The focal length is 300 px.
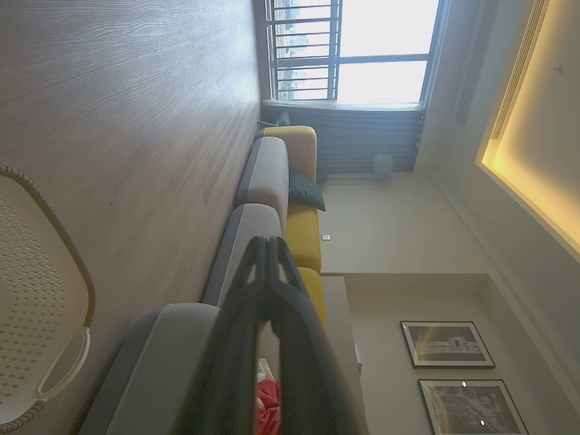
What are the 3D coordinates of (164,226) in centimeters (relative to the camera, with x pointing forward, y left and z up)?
(104.8, 46.0, -3.2)

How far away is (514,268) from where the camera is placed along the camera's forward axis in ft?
9.615

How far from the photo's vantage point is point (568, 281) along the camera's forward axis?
2385mm

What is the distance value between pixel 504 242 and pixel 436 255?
751 mm

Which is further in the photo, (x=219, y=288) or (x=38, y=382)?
(x=219, y=288)

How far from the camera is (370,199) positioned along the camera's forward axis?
12.513 ft

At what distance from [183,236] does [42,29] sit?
2.709 feet

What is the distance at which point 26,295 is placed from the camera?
0.454 m

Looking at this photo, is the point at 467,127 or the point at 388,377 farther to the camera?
the point at 467,127

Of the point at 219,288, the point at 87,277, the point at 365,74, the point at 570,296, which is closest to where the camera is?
the point at 87,277

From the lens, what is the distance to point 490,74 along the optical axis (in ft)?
10.875

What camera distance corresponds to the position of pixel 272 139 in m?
2.888

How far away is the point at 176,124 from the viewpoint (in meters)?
1.161

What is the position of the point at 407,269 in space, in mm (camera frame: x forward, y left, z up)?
(2817, -1089, -481)

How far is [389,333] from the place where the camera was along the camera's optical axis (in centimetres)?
270.6

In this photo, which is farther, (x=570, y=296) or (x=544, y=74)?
(x=544, y=74)

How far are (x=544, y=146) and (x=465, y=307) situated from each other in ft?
5.622

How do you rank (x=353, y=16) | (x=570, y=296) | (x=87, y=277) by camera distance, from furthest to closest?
(x=353, y=16)
(x=570, y=296)
(x=87, y=277)

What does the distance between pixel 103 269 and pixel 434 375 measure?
262.1 cm

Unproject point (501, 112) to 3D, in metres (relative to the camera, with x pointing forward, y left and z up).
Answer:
(3.177, -2.266, 1.127)

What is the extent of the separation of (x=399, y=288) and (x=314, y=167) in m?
1.490

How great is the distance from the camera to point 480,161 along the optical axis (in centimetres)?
346.6

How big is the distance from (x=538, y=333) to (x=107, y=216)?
3110mm
